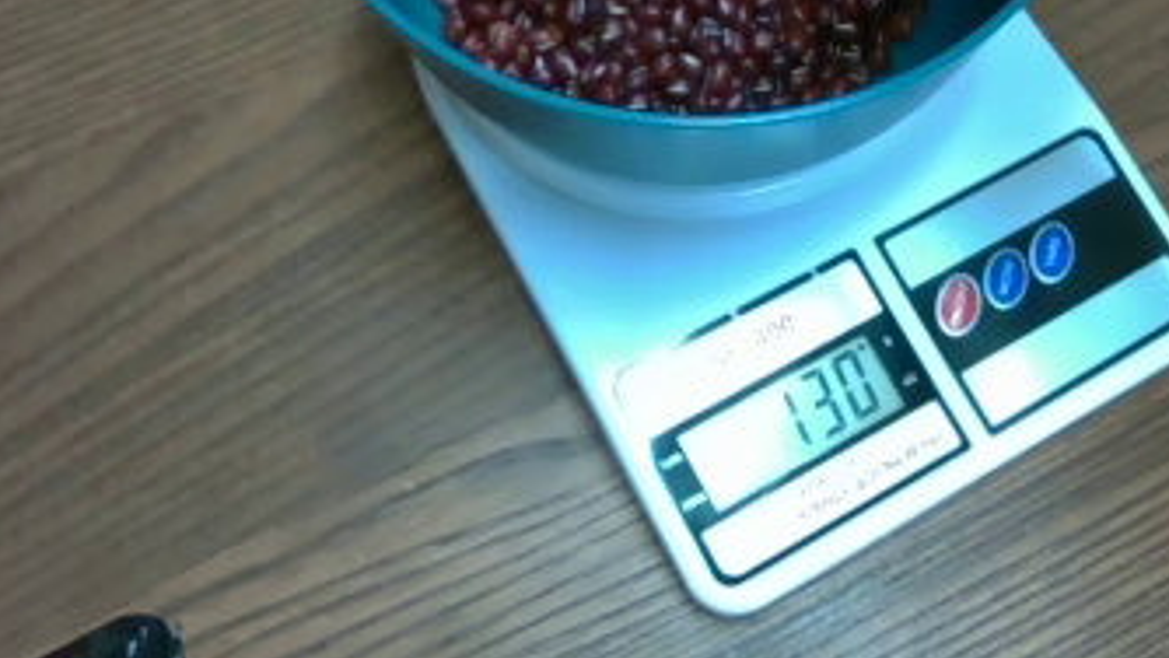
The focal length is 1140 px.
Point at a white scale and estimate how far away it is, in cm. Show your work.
Position in the image: (841, 327)
Edges: (566, 353), (1072, 75)
Apparent size = √((1072 - 566)² + (353 - 75)²) = 577 px
Physical size ≈ 14.9 cm
Distance = focal length · physical size / apparent size = 1140 · 14.9 / 577 = 29.4 cm
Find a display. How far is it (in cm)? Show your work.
Position in the image: (834, 397)
Edges: (700, 476), (884, 367)
Apparent size = √((884 - 700)² + (476 - 367)²) = 214 px
Physical size ≈ 5.1 cm
Distance = focal length · physical size / apparent size = 1140 · 5.1 / 214 = 27.2 cm
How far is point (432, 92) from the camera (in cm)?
28.5
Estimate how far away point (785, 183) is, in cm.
26.2
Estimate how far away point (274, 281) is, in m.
0.290
